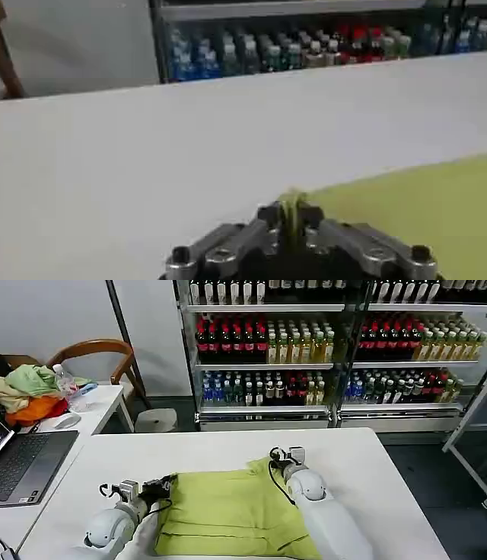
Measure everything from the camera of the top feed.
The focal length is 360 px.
The picture puts the point at (153, 10) at a depth of 94.6cm.
The distance from the shirt at (486, 218) to the point at (144, 118) is 27.8cm.
The range from the camera to the shirt at (486, 218) is 21.7cm.
The camera sees the point at (144, 118) at a depth of 33.6cm.
From the viewpoint of this photo, the point at (439, 78) is 40.4cm away.
The point at (232, 1) lies at a distance from the point at (269, 12) of about 11.5cm.
